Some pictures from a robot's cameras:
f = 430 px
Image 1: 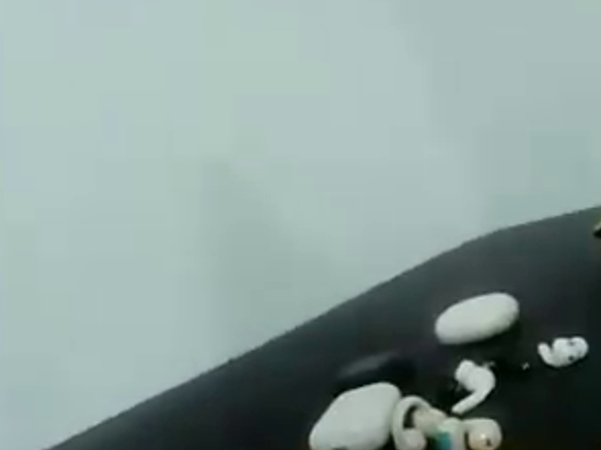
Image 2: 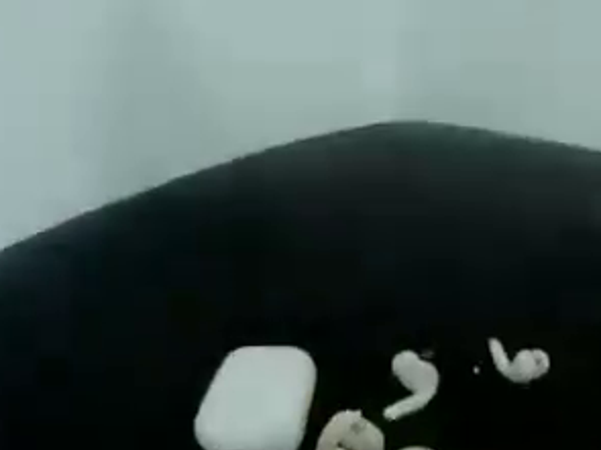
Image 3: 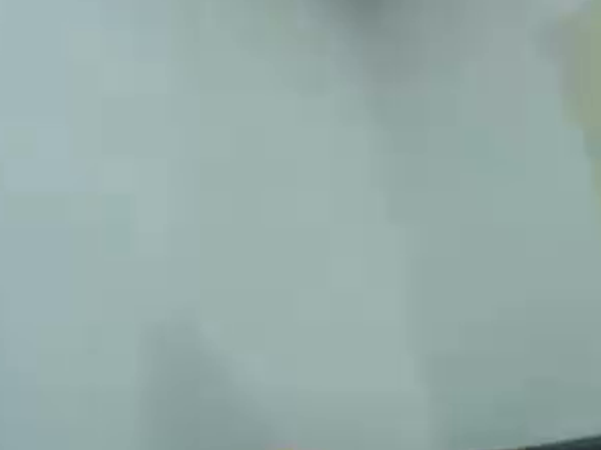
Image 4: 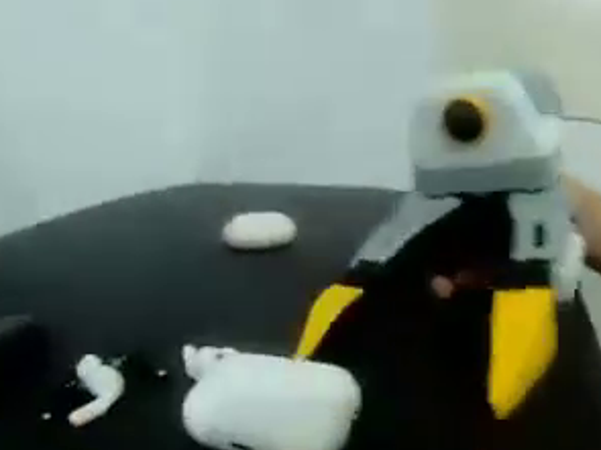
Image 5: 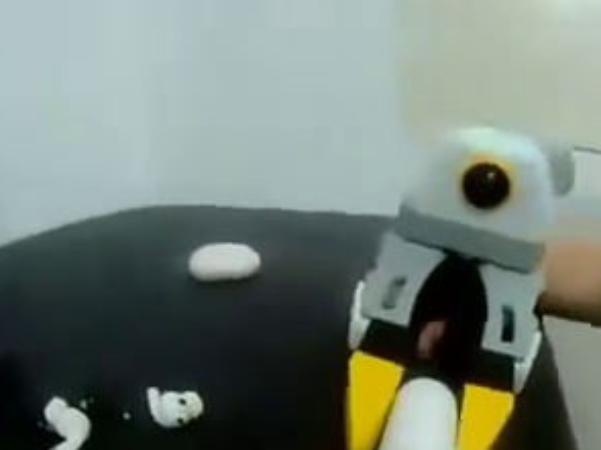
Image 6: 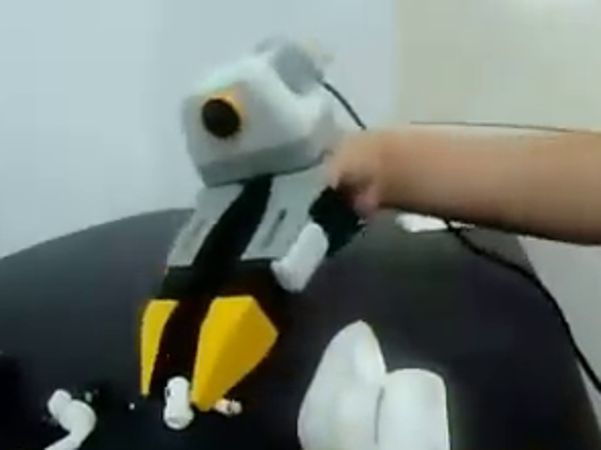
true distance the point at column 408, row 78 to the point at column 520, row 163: 46.5 centimeters.
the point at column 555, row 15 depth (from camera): 56.6 centimeters.
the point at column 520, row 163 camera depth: 26.1 centimeters.
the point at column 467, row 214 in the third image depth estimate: 89.4 centimeters.
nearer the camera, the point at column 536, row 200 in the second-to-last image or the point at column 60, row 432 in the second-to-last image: The point at column 60, row 432 in the second-to-last image.
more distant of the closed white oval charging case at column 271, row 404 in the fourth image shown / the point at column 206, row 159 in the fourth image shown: The point at column 206, row 159 in the fourth image shown.
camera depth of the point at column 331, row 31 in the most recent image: 71.0 centimeters.
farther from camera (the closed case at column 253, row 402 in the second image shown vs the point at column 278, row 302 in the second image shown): The point at column 278, row 302 in the second image shown.
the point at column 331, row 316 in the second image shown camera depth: 23.7 centimeters.
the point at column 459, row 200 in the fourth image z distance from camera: 21.9 centimeters.
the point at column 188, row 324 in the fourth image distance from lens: 23.4 centimeters.
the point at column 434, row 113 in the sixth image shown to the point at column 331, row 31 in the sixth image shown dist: 23.5 centimeters.
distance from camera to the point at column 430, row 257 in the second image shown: 28.7 centimeters.
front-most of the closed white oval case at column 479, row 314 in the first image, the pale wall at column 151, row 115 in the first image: The closed white oval case.
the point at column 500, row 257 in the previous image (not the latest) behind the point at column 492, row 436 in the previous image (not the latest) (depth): 7.6 centimeters.
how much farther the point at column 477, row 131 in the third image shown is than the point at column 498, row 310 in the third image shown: 12.7 centimeters.
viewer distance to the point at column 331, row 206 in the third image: 94.1 centimeters.
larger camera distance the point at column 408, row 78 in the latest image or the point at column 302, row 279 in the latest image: The point at column 408, row 78 in the latest image.
